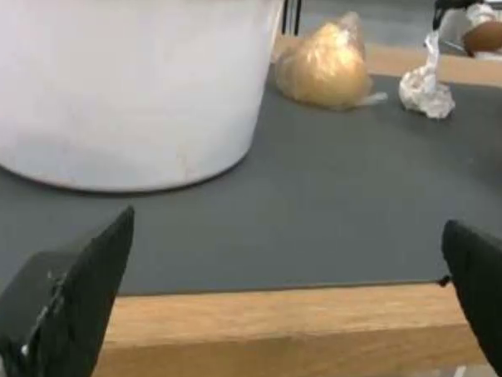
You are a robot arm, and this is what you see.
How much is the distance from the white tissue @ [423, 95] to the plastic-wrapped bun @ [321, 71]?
Estimated: 12.3 cm.

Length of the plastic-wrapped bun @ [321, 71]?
9.0 cm end to end.

